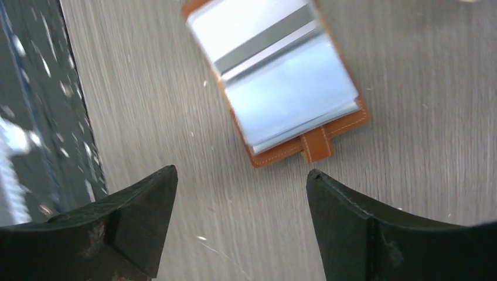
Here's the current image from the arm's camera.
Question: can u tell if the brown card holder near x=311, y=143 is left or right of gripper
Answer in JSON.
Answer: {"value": "right"}

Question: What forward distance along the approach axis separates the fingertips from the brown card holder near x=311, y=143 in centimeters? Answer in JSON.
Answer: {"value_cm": 4.8}

